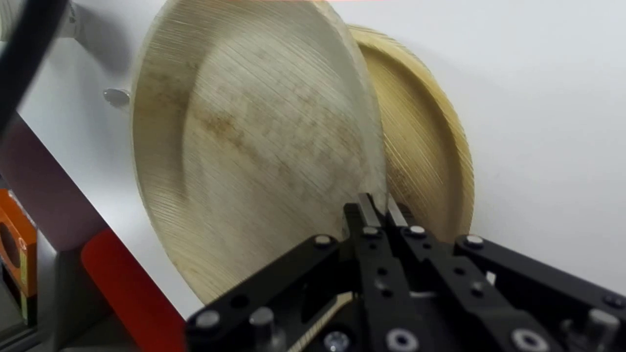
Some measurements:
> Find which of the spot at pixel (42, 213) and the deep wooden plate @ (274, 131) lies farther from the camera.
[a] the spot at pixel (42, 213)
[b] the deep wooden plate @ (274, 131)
[a]
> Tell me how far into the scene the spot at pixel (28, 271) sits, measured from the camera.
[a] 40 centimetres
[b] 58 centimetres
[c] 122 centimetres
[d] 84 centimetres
[c]
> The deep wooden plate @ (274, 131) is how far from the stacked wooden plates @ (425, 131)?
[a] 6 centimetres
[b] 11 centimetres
[b]
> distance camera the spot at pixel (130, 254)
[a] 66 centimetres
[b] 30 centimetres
[a]
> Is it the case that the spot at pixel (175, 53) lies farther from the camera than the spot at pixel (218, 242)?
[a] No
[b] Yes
[a]
